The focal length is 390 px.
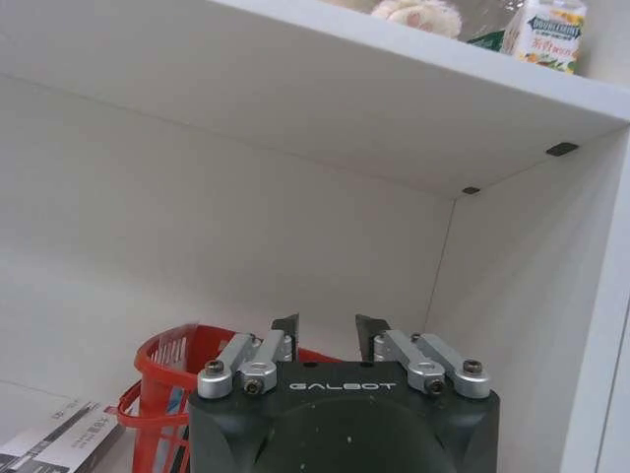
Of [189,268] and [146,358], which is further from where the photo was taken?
[189,268]

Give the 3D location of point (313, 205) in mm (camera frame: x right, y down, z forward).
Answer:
(3, -39, 441)

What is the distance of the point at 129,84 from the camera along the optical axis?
1.193ft

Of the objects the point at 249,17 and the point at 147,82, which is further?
the point at 147,82

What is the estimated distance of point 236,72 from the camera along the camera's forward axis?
0.282m

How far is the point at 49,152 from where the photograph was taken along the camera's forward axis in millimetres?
433

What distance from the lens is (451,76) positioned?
0.217 m

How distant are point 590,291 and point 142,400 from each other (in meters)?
0.285

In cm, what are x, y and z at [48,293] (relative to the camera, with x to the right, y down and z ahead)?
(-28.8, 5.9, 42.1)

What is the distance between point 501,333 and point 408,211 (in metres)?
0.194

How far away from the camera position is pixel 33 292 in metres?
0.420

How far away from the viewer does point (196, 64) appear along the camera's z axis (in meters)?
0.287

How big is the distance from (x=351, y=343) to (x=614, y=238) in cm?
28.0

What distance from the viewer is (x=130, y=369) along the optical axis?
418 mm

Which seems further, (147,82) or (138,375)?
(138,375)

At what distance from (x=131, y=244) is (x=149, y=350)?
184 mm

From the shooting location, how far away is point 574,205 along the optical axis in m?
0.242
